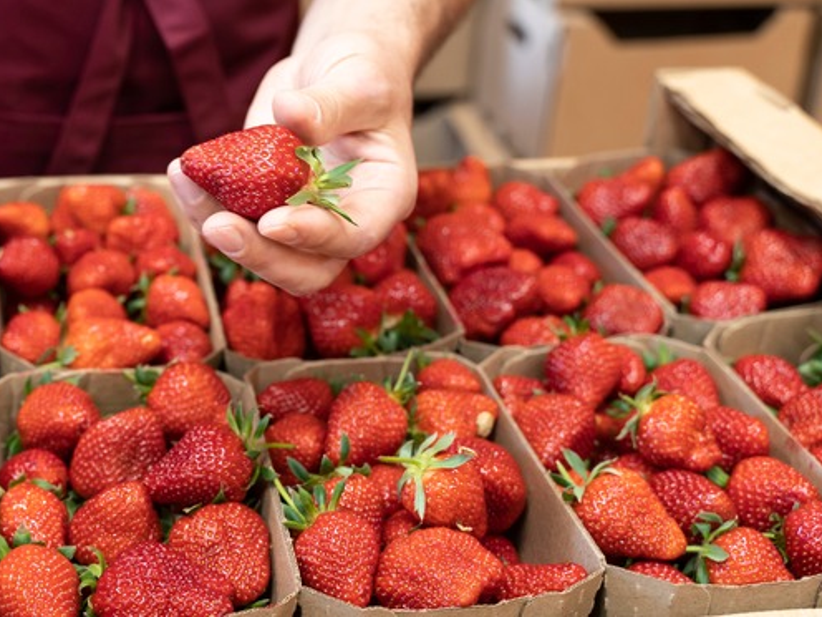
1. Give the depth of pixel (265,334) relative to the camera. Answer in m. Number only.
0.841
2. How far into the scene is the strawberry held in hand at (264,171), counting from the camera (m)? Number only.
0.705
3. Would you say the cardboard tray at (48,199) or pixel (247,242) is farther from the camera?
cardboard tray at (48,199)
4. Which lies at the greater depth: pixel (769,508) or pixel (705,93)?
pixel (705,93)
